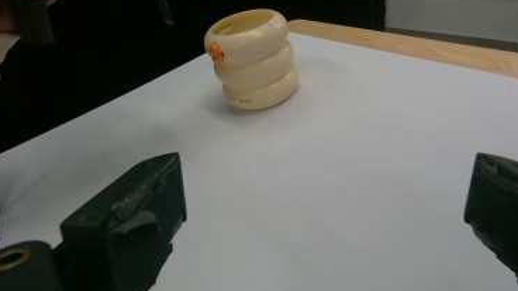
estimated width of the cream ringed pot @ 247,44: 9.4 centimeters
